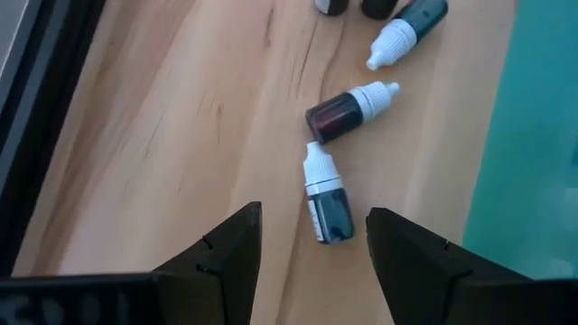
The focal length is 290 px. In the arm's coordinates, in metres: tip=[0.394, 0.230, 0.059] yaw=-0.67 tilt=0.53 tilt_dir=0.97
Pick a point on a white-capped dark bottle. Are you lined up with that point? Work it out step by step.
White-capped dark bottle: at (327, 203)
Where the gripper would land: (316, 216)
Offset right in the image ≈ 0.006 m
Offset up in the image ≈ 0.006 m
Image right, in the arm's axes = (cos(yaw), sin(yaw)) = (cos(-0.67), sin(-0.67)) = (0.784, -0.621)
Image up, in the arm's axes = (-sin(yaw), cos(yaw)) = (0.621, 0.784)
Move = offset right * image right + offset up * image up = 0.006 * (0.784, -0.621) + 0.006 * (0.621, 0.784) = (0.008, 0.001) m
Target = tip + move = (0.394, 0.230) + (0.008, 0.001) = (0.402, 0.231) m
Distance to move = sqrt(0.008^2 + 0.001^2) = 0.008 m
Lined up (within 0.02 m)? 0.008 < 0.02, so yes
